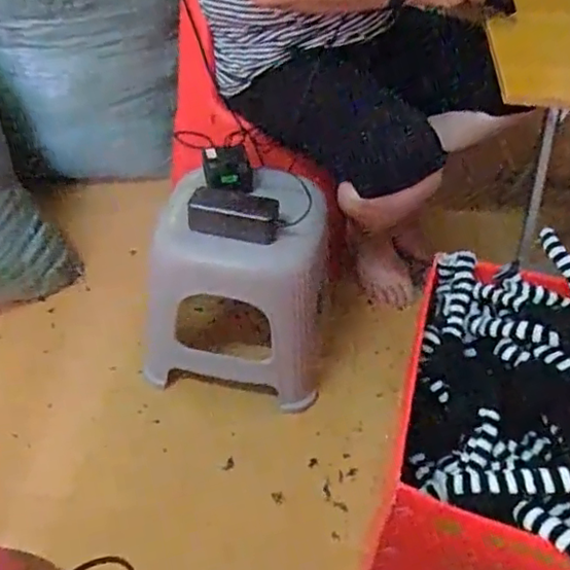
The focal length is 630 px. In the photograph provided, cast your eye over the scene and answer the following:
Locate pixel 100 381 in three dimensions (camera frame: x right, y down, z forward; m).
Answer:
(-0.349, 0.181, 1.170)

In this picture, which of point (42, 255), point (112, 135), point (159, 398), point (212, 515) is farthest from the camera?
point (112, 135)

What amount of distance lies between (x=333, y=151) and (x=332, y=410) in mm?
523

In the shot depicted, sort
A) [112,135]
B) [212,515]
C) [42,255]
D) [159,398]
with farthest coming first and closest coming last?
[112,135]
[42,255]
[159,398]
[212,515]

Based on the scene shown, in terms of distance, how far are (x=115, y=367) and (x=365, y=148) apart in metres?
0.656

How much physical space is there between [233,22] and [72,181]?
72.5 cm

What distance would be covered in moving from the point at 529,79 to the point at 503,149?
7.32 inches

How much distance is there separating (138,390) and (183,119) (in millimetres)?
578

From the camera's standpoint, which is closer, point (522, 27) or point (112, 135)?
point (522, 27)

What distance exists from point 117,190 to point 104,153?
124 mm

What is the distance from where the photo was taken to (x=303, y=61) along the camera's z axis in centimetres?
114.8

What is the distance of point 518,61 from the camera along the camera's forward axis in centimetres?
116.3

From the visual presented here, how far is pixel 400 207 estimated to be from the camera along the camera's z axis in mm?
976

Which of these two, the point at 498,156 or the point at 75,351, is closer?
the point at 75,351

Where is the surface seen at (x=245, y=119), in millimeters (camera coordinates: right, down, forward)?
(-80, -327, 1247)

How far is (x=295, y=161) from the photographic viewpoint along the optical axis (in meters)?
1.287

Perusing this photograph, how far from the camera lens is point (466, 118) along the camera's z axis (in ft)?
4.148

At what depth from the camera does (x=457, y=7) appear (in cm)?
110.6

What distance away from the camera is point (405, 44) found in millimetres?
1155

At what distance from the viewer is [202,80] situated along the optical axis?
1306 millimetres

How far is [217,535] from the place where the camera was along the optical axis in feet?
3.152

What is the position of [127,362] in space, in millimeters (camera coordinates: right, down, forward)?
(-295, 145, 1161)

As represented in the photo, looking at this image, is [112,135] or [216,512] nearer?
[216,512]
